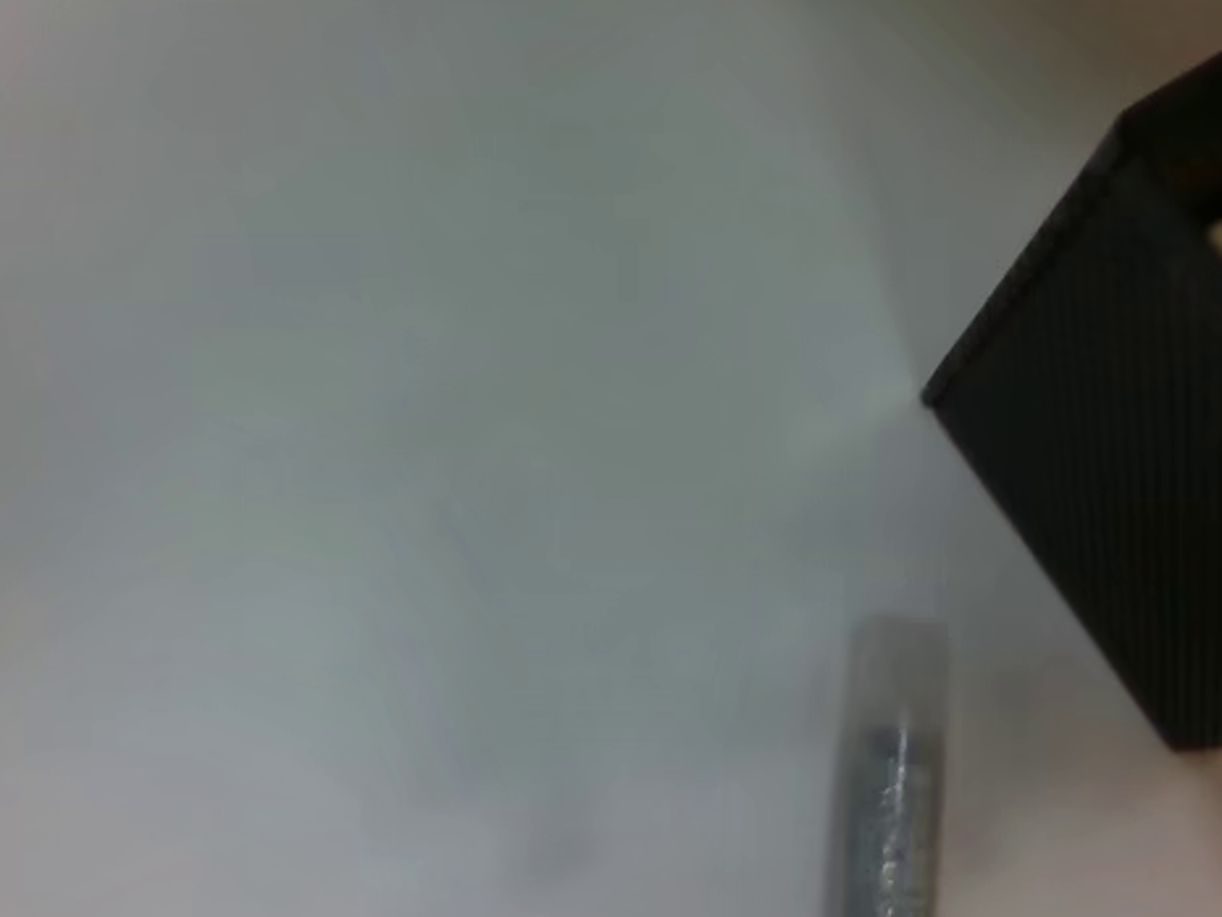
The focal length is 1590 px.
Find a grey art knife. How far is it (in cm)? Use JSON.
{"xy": [884, 852], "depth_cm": 25.0}
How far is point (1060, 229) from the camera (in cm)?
19.3
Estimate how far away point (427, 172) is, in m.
0.28
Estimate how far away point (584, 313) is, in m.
0.28
